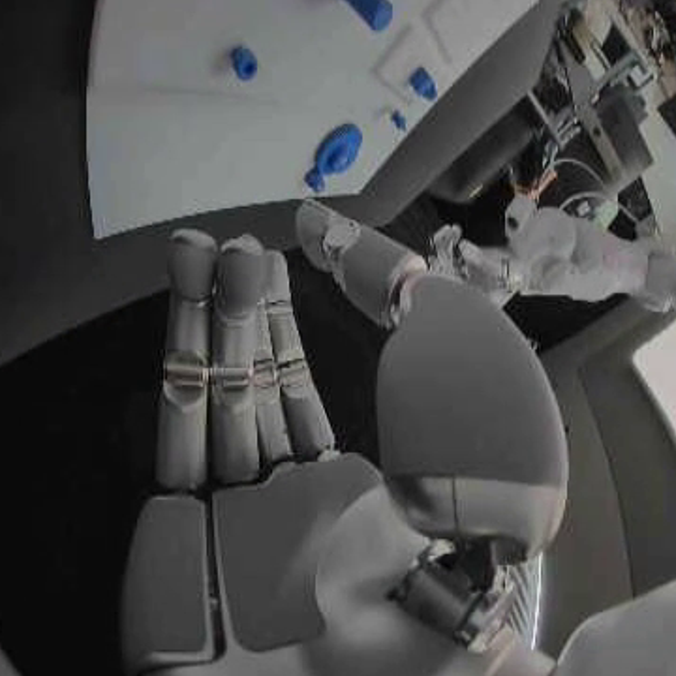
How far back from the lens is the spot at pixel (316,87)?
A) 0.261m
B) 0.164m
B)
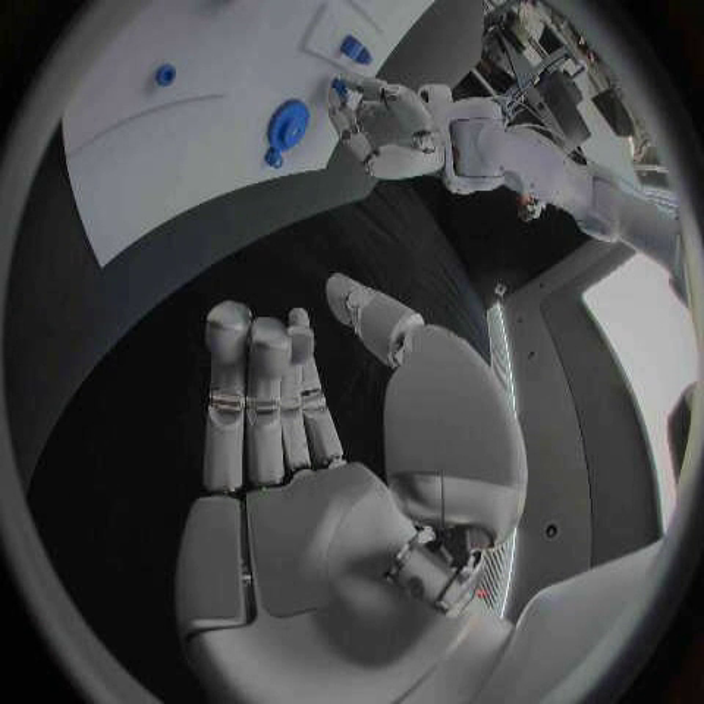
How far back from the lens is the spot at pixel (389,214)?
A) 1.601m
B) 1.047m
A)
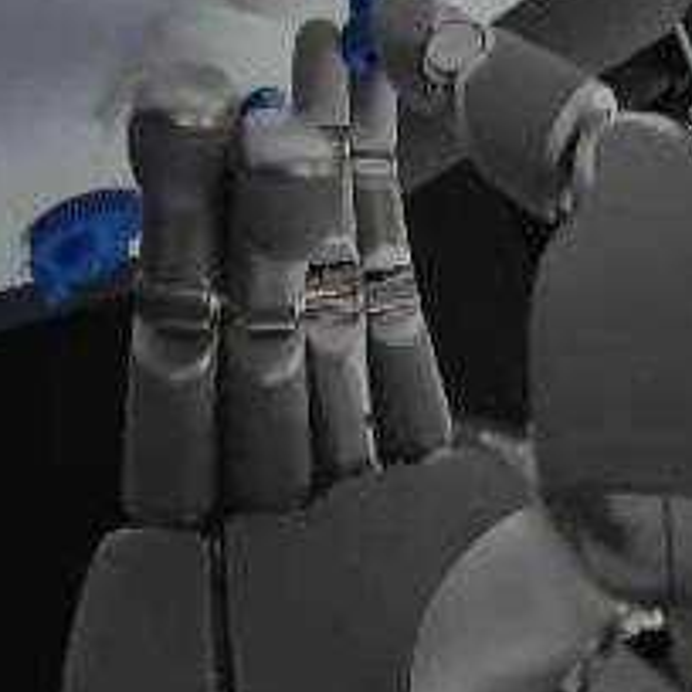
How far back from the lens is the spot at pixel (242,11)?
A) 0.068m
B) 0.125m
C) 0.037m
B)
